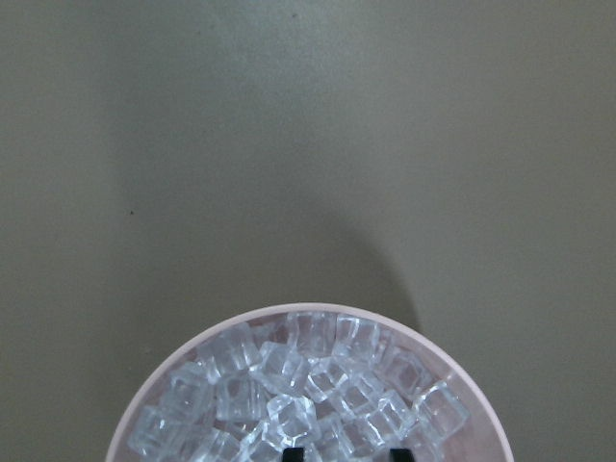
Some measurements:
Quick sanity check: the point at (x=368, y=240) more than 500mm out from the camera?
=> No.
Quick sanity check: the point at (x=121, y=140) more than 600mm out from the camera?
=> No.
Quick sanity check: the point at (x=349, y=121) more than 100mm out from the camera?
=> Yes.
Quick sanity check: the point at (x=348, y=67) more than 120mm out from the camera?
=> Yes.
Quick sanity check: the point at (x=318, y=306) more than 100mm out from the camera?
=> Yes.
